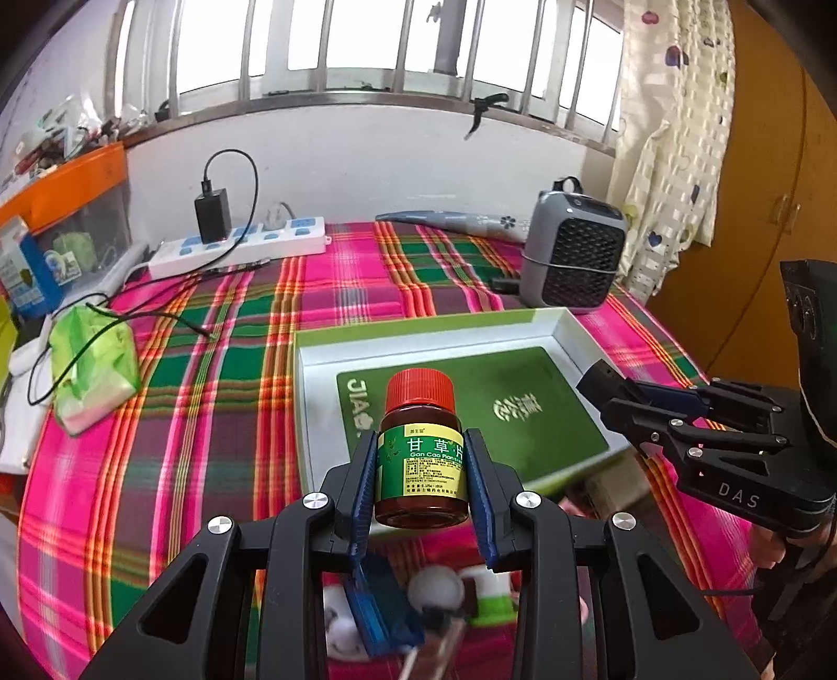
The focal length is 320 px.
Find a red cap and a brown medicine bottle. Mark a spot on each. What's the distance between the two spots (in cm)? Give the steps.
Red cap: at (411, 386), depth ≈ 12.1 cm
Brown medicine bottle: at (419, 485), depth ≈ 9.3 cm
Difference across the image ≈ 2.8 cm
Depth difference = 12.1 − 9.3 = 2.8 cm
Straight-line distance = √(difference across the image² + depth difference²) = √(2.8² + 2.8²) = 4.0 cm
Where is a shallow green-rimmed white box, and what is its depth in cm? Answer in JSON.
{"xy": [327, 352], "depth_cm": 23.7}
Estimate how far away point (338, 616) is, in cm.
10.7
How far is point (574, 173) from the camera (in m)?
0.636
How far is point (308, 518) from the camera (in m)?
0.070
